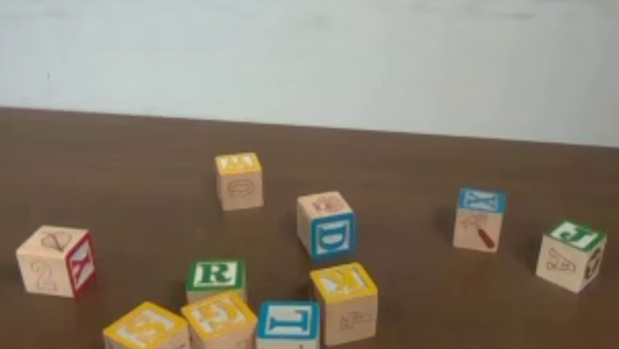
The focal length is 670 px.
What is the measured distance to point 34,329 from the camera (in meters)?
0.38

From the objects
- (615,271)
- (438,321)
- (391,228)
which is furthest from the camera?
(391,228)

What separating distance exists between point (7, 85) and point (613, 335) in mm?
592

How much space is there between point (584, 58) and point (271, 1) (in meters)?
0.28

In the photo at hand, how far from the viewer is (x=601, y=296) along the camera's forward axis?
1.327 feet

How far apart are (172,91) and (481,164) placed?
30.0cm

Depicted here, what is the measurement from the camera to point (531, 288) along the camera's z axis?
41.4 cm

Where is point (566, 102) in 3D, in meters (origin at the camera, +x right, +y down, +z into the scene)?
(0.236, -0.066, 0.600)

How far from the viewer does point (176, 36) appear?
63.0 cm

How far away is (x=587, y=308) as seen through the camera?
39.4 cm

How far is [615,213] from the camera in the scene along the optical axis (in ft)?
1.64

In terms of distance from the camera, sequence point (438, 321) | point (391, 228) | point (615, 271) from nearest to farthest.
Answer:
point (438, 321) < point (615, 271) < point (391, 228)

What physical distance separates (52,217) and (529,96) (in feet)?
1.36

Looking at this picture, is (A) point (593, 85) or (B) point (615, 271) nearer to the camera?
(B) point (615, 271)

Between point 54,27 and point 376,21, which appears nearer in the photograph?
point 376,21

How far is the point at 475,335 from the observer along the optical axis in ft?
1.23

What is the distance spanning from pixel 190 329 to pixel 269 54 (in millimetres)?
343

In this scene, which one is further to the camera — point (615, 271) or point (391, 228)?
point (391, 228)

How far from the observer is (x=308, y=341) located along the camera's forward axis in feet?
1.08

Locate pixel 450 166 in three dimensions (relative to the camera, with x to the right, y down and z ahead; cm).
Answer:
(12.3, -0.7, 57.5)

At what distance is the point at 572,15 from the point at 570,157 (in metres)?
0.12

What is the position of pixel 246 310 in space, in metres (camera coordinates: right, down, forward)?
(-0.031, 0.070, 0.343)

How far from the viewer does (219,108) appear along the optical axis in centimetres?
65.7
